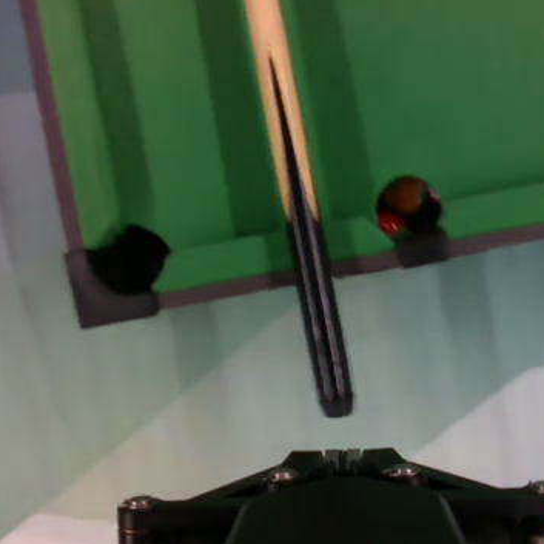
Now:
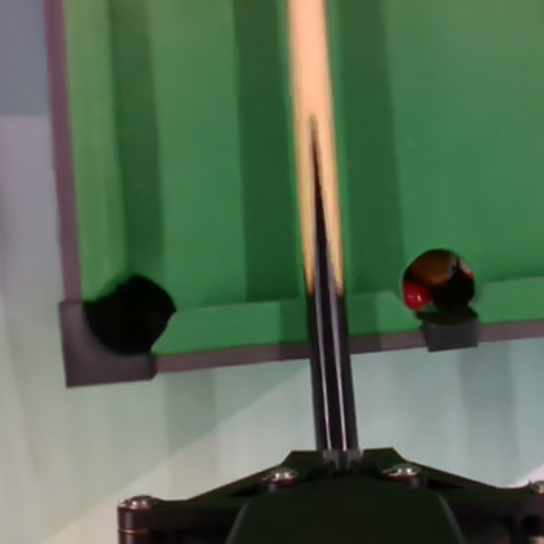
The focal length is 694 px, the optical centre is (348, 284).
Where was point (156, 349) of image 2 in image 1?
[156, 287]
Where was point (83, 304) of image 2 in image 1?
[86, 252]
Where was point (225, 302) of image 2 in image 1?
[214, 242]
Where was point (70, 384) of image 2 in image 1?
[83, 326]
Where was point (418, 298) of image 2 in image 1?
[393, 225]
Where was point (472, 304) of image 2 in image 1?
[440, 222]
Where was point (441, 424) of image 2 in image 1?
[426, 341]
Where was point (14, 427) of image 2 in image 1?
[36, 379]
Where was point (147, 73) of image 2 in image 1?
[120, 36]
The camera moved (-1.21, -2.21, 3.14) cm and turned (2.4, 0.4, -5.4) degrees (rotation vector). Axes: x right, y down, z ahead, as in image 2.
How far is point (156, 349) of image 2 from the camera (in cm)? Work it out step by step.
In image 1: (156, 287)
Lens distortion: small
Corrected for the turn = (156, 287) rotated by (-2.4, -0.4, 5.4) degrees = (150, 298)
Disparity in y = 298 − 349 = -51 px
Pixels from centre = 298 − 284 = 14 px
Depth = (focal length × move down − pixels from centre × move ahead) / disparity = (694 × (-2.21) − 14 × 3.14) / (-51) = (-1533.74 − 43.96) / (-51) = -1577.7 / (-51) = 30.9 cm
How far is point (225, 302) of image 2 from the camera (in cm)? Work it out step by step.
In image 1: (214, 242)
Lens distortion: small
Corrected for the turn = (214, 242) rotated by (-2.4, -0.4, 5.4) degrees = (212, 258)
Disparity in y = 258 − 302 = -44 px
Pixels from centre = 258 − 284 = -26 px
Depth = (focal length × move down − pixels from centre × move ahead) / disparity = (694 × (-2.21) − (-26) × 3.14) / (-44) = (-1533.74 − (-81.64)) / (-44) = -1452.1 / (-44) = 33.0 cm
